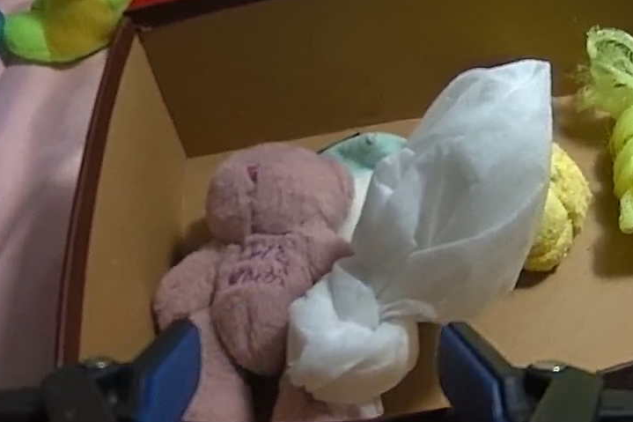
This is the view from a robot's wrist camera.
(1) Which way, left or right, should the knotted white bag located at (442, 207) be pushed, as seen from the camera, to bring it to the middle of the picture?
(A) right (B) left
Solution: B
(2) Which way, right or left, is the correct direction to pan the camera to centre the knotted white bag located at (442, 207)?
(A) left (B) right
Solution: B
